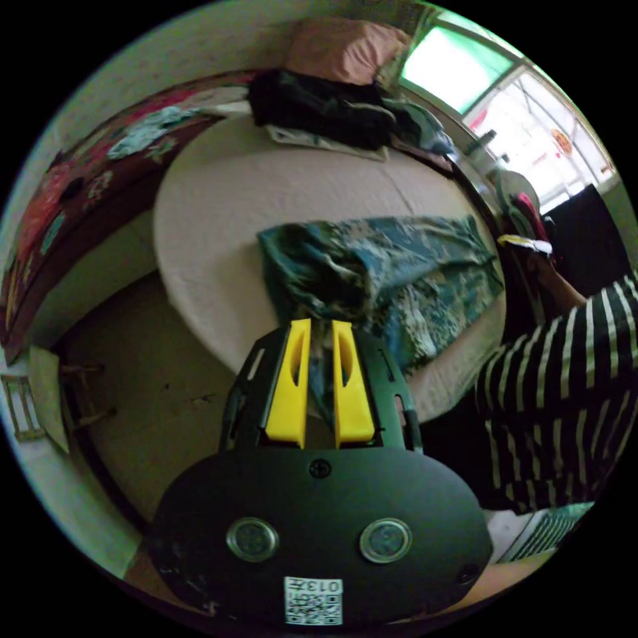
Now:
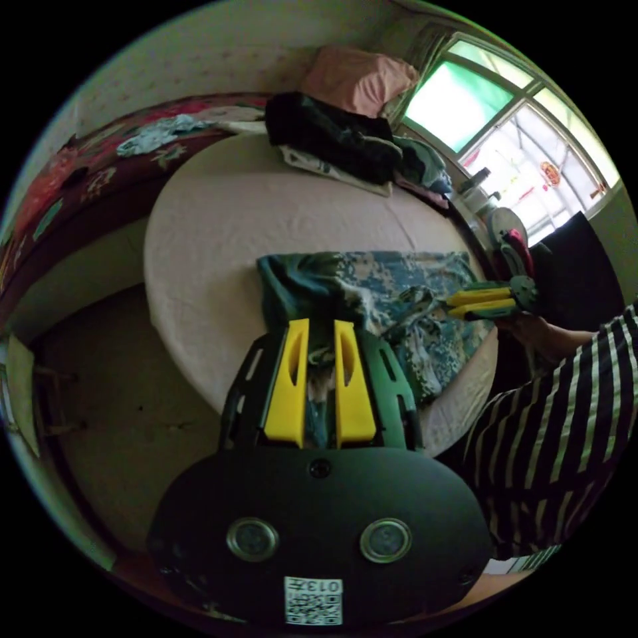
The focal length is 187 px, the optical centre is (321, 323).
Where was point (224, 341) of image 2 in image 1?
[233, 311]
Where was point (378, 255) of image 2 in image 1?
[373, 222]
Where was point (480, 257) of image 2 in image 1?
[488, 221]
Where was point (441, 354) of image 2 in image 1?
[439, 317]
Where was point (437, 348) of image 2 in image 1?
[434, 311]
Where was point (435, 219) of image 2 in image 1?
[437, 182]
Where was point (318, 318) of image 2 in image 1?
[313, 284]
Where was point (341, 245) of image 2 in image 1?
[336, 215]
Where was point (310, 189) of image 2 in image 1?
[302, 163]
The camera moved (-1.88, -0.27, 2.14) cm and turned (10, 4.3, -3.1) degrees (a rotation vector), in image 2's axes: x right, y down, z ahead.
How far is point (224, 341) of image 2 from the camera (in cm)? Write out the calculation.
In image 1: (233, 311)
Lens distortion: too large to triangulate
Depth ≈ 15.0 cm
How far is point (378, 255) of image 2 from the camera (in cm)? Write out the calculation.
In image 1: (373, 222)
Lens distortion: too large to triangulate
Depth ≈ 25.5 cm
